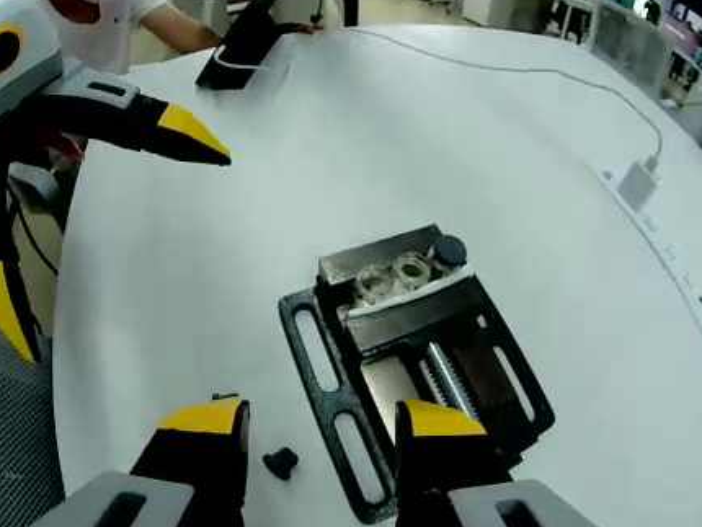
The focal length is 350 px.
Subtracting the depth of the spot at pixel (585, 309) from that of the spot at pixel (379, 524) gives -8.4 cm.
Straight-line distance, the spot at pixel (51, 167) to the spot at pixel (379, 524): 100.4 cm.
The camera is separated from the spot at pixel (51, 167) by 62.4 cm.
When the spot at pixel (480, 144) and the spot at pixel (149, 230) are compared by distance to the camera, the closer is the spot at pixel (149, 230).
